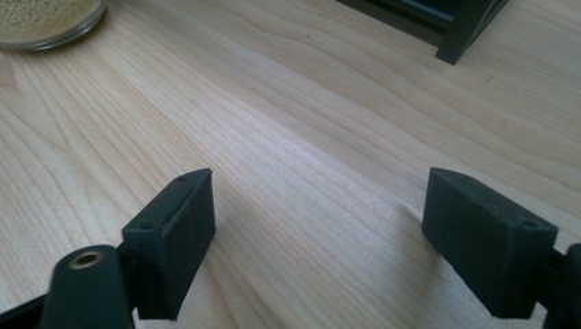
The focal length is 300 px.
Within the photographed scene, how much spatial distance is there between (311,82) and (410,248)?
0.112 metres

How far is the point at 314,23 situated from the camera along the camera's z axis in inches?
8.50

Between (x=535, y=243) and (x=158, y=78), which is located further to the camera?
(x=158, y=78)

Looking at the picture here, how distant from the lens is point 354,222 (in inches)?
5.69

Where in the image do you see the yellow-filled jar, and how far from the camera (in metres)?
(44, 21), 0.195 metres

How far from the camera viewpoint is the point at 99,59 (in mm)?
200

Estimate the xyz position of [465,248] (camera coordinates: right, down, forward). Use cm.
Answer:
(5.0, 2.4, 8.4)

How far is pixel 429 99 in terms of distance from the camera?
181 mm

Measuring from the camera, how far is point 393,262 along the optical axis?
135 mm

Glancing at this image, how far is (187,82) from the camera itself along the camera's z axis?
0.189m

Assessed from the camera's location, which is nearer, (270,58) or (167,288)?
(167,288)

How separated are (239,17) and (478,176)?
19.0 centimetres

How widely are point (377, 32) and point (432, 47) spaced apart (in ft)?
0.126

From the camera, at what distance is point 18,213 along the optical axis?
14.8cm

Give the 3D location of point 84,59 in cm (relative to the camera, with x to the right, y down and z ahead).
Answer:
(-13.9, -7.1, 20.0)

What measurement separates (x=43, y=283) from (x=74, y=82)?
123mm

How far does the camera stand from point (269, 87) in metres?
0.187

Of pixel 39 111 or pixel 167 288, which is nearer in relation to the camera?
pixel 167 288
